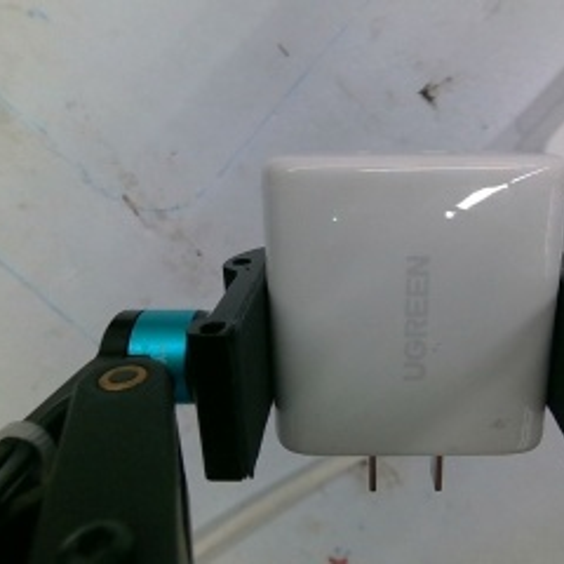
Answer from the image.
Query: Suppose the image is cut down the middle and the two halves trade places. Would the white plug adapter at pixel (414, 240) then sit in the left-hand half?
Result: yes
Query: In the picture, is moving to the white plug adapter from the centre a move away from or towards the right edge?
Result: towards
